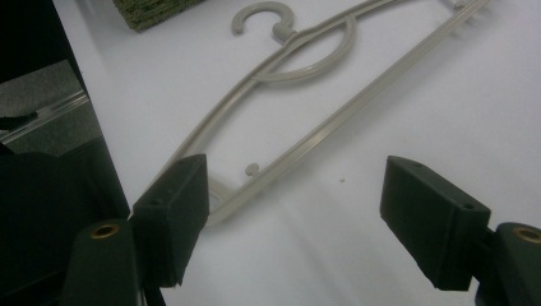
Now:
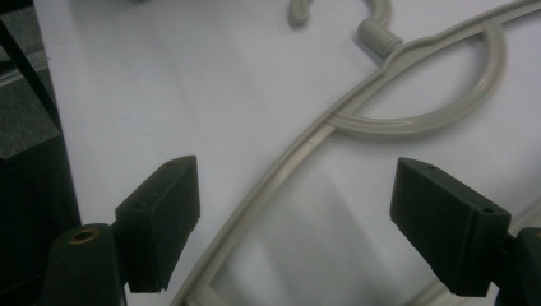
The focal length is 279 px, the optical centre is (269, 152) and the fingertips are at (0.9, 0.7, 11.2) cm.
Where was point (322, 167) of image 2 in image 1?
[252, 105]
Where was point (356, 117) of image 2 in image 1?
[270, 74]
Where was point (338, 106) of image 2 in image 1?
[257, 69]
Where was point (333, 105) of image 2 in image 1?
[254, 68]
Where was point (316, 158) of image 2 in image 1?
[247, 101]
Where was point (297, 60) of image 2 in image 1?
[237, 52]
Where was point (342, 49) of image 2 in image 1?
[265, 43]
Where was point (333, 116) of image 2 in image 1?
[254, 75]
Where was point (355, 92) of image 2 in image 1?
[267, 61]
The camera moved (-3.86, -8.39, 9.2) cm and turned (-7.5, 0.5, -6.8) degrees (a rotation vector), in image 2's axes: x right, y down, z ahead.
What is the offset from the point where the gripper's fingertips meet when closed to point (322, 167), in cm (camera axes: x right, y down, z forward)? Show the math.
Match in image 1: (252, 105)
Lens distortion: small
Without the rotation = (252, 105) rotated by (7.5, -0.5, 6.8) degrees = (257, 65)
Parallax in y = 65 - 167 = -102 px
Pixels from centre = 65 - 152 = -87 px
Depth = (focal length · move down - pixels from centre · move ahead) / parallax = (279 · (-8.39) - (-87) · 9.2) / (-102) = (-2340.81 - (-800.4)) / (-102) = -1540.41 / (-102) = 15.1 cm
Right of the camera = (x - centre x) · depth / focal length = (322 - 269) · 15.1 / 279 = 2.9 cm
Down from the camera = (y - centre y) · depth / focal length = (167 - 152) · 15.1 / 279 = 0.8 cm
Offset = (right, down, depth) - fingertips = (2.9, 0.8, 15.1) - (0.9, 0.7, 11.2) = (2.0, 0.1, 3.9) cm
Would closing now pinch that exact spot? no
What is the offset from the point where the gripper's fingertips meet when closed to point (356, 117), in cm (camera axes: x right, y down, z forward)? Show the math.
Match in image 1: (270, 74)
Lens distortion: small
Without the rotation = (270, 74) rotated by (7.5, -0.5, 6.8) degrees = (279, 34)
Parallax in y = 34 - 117 = -83 px
Pixels from centre = 34 - 152 = -118 px
Depth = (focal length · move down - pixels from centre · move ahead) / parallax = (279 · (-8.39) - (-118) · 9.2) / (-83) = (-2340.81 - (-1085.6)) / (-83) = -1255.21 / (-83) = 15.1 cm
Right of the camera = (x - centre x) · depth / focal length = (356 - 269) · 15.1 / 279 = 4.7 cm
Down from the camera = (y - centre y) · depth / focal length = (117 - 152) · 15.1 / 279 = -1.9 cm
Offset = (right, down, depth) - fingertips = (4.7, -1.9, 15.1) - (0.9, 0.7, 11.2) = (3.8, -2.6, 3.9) cm
Would closing now pinch that exact spot? no
